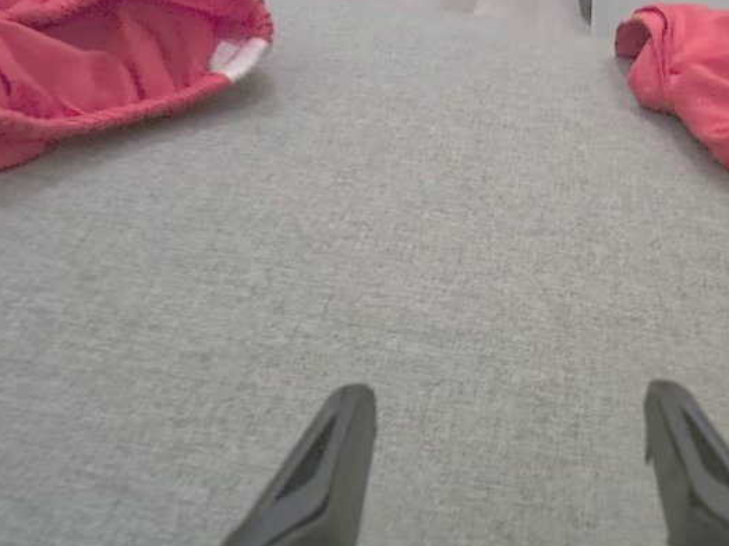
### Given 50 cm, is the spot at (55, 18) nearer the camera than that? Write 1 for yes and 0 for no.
1

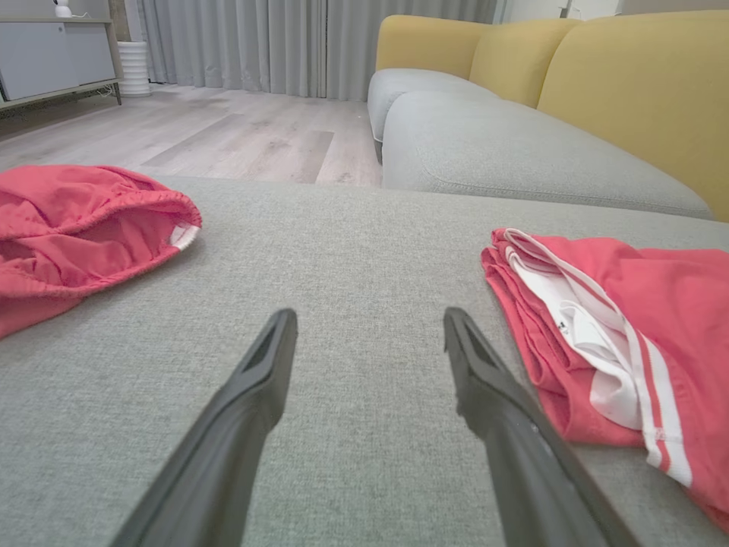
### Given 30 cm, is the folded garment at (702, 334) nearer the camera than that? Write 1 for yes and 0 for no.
1

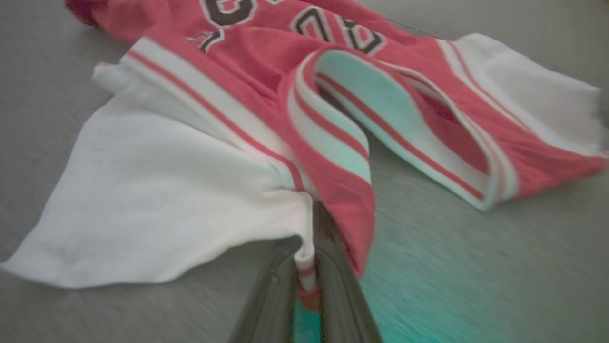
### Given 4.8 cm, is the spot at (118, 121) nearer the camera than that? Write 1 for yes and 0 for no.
0

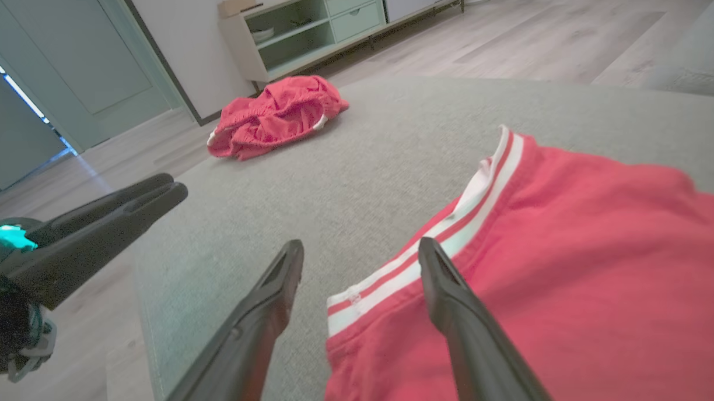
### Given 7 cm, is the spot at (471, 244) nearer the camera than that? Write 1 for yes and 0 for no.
0

